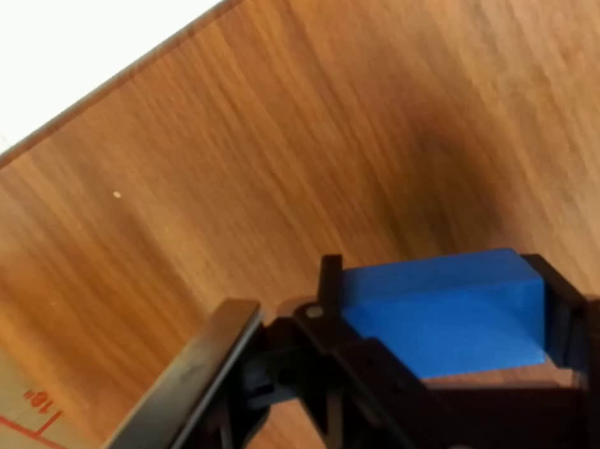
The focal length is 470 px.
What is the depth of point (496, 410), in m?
0.09
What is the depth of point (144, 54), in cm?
17.0
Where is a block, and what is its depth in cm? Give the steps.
Pixel: (453, 327)
Edges: (439, 257), (453, 375)
Span in pixels = √((453 − 439)² + (375 − 257)²) = 119 px
Actual span ≈ 3.7 cm
Distance from the camera = focal length × actual span / span in pixels = 470 × 3.7 / 119 = 14.6 cm
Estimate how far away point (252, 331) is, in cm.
11.1
